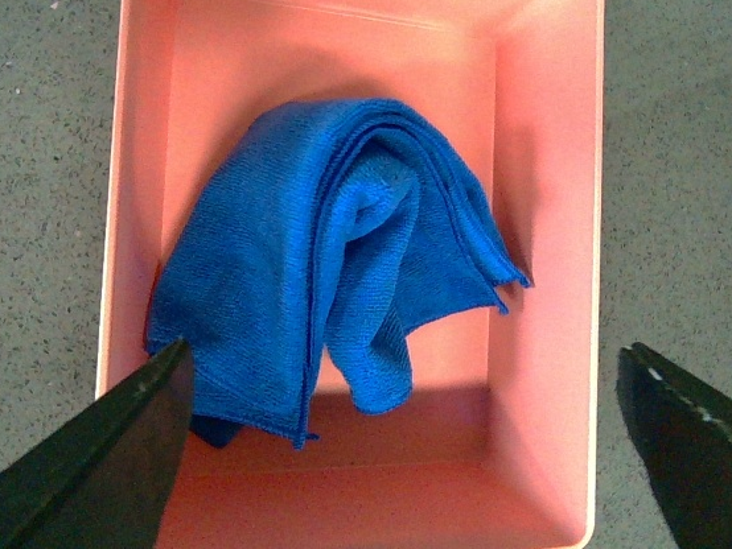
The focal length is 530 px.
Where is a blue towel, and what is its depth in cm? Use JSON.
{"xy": [327, 259], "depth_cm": 26.9}
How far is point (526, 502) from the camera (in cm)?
31.5
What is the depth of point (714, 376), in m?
0.42
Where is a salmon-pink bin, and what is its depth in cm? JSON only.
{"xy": [551, 246], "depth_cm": 31.3}
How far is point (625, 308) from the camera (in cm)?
40.6
